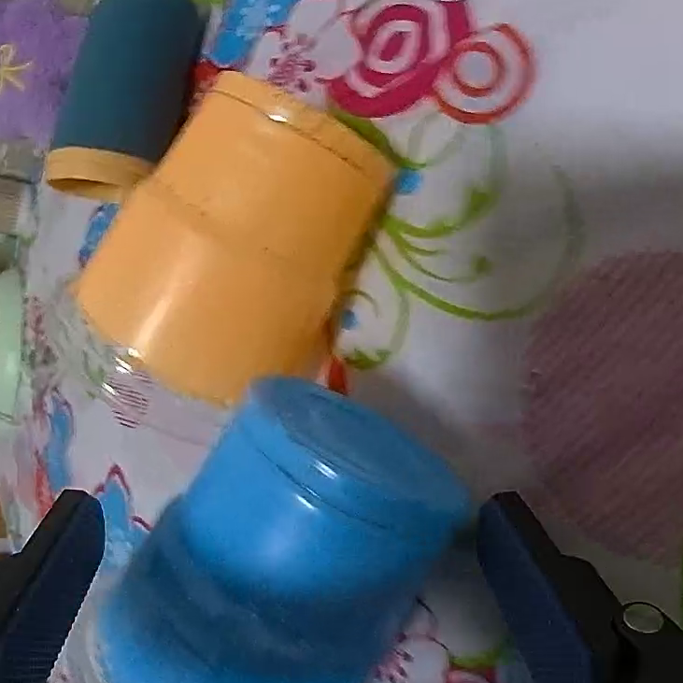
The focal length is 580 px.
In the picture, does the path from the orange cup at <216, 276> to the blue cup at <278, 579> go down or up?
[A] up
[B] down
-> [B]
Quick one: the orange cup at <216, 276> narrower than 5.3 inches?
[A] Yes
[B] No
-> [A]
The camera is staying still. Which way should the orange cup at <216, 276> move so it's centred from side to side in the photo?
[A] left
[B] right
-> [B]
